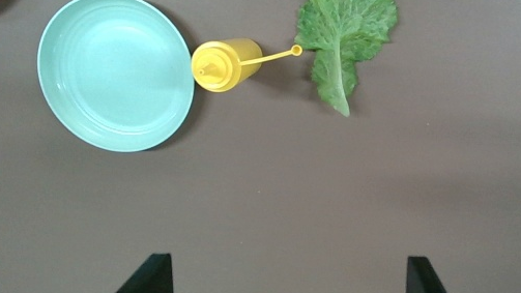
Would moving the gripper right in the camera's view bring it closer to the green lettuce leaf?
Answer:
yes
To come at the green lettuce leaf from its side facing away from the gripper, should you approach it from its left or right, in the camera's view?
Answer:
right
